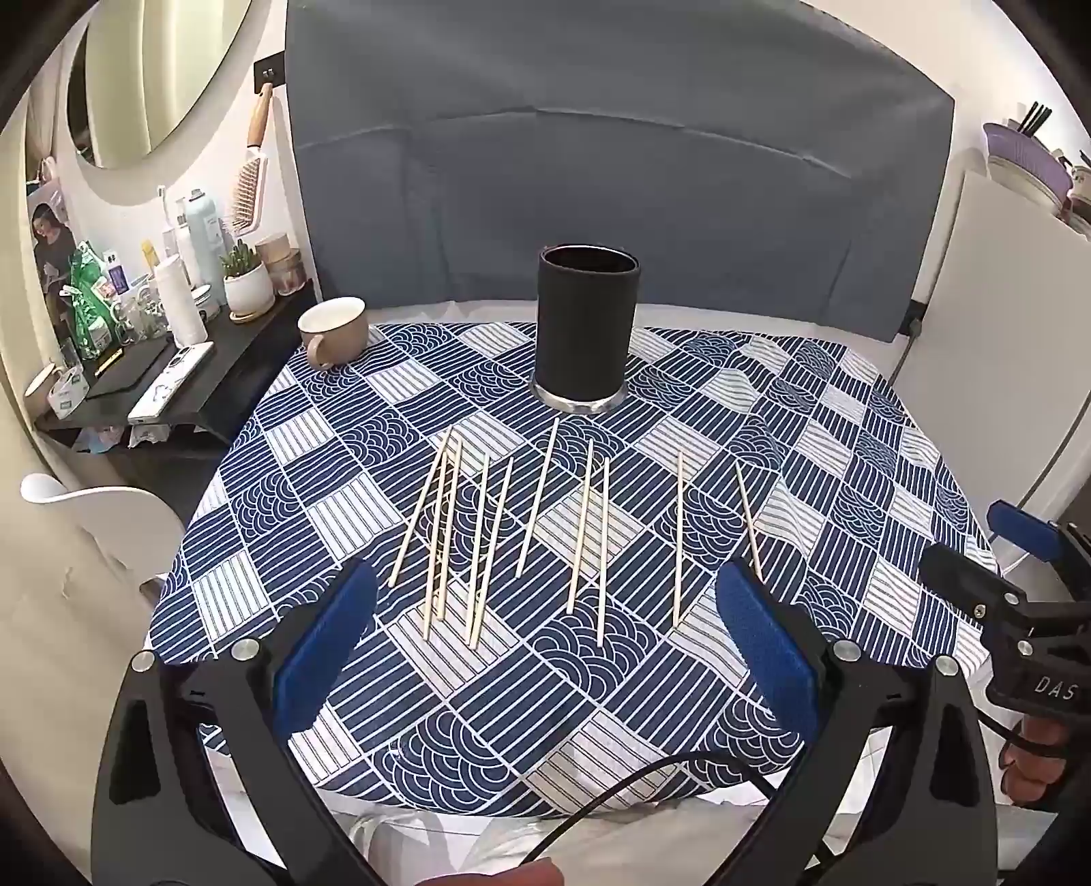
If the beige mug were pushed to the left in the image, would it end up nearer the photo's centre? no
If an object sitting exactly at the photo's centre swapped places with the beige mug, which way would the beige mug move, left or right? right
